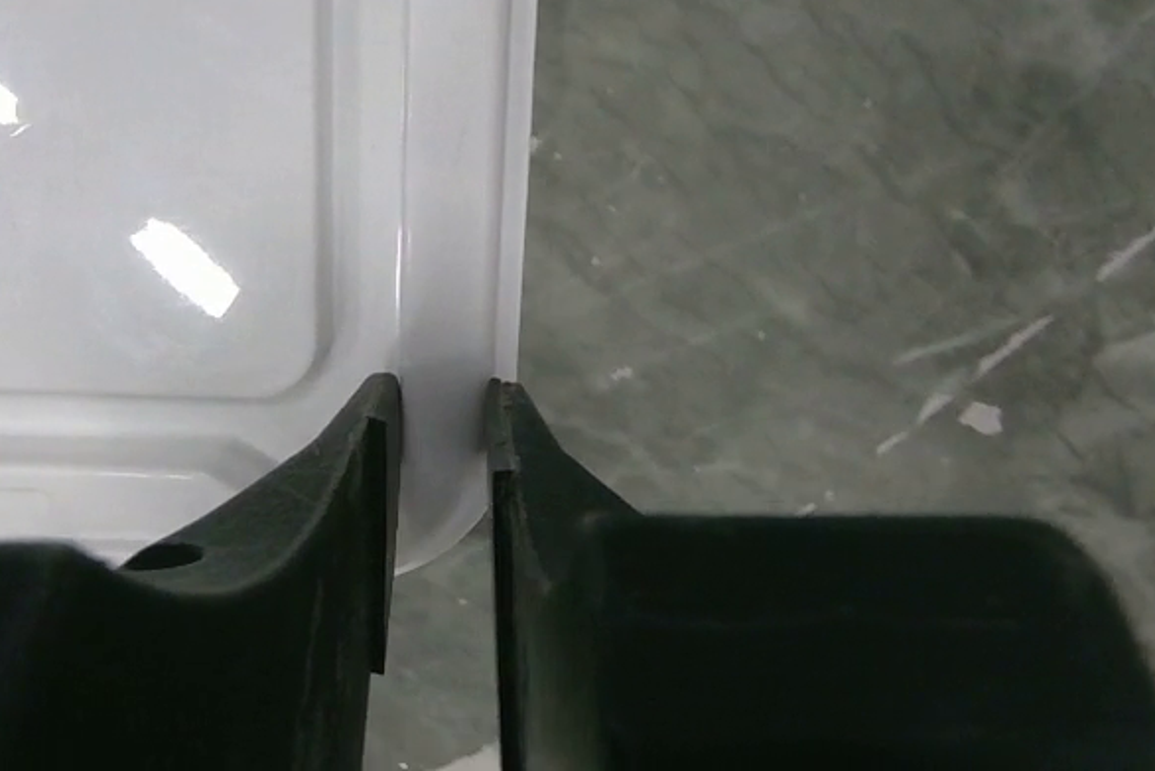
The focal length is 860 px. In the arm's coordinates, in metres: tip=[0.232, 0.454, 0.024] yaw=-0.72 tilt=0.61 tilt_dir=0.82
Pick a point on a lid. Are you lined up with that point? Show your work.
Lid: pixel (81, 101)
Going straight down, the gripper lands at: (451, 371)
Gap right in the picture ≈ -0.063 m
Gap up in the picture ≈ 0.051 m
Picture right, in the arm's axes = (cos(yaw), sin(yaw)) = (cos(-0.72), sin(-0.72)) = (0.752, -0.659)
Picture up, in the arm's axes = (-sin(yaw), cos(yaw)) = (0.659, 0.752)
Move = gap right * picture right + gap up * picture up = -0.063 * (0.752, -0.659) + 0.051 * (0.659, 0.752) = (-0.014, 0.080) m
Goal = tip + move = (0.232, 0.454) + (-0.014, 0.080) = (0.218, 0.534) m
Distance to move = sqrt((-0.014)^2 + 0.080^2) = 0.081 m
Lined up (within 0.02 m)? 0.081 >= 0.02, so no
